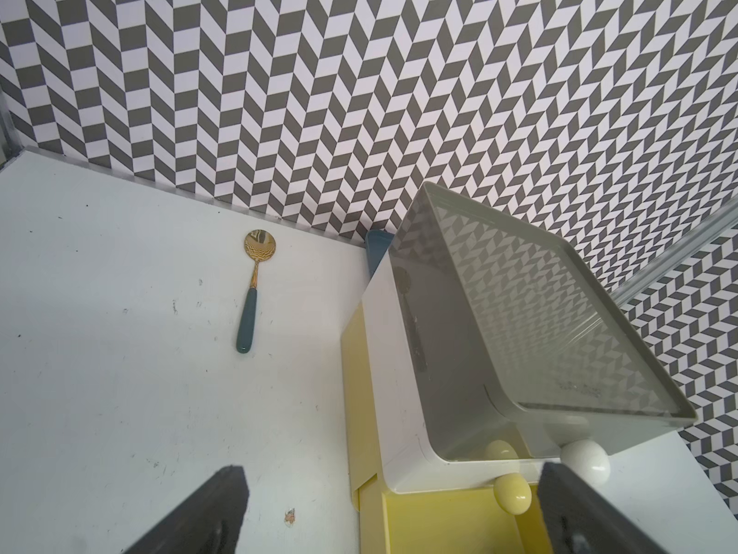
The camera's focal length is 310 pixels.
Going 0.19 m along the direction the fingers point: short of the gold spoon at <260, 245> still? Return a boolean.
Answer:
true
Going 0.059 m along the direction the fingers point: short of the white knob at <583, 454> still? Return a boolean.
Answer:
true
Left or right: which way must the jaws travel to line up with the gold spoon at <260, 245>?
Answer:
left
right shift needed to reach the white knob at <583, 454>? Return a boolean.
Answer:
true
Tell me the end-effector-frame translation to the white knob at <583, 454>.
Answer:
0.135 m right; 0.093 m down; 0.077 m forward
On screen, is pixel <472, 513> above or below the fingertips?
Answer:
below
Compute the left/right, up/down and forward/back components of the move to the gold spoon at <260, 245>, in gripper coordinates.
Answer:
0.161 m left; 0.046 m down; 0.346 m forward
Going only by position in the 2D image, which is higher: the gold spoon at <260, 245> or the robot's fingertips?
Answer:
the gold spoon at <260, 245>
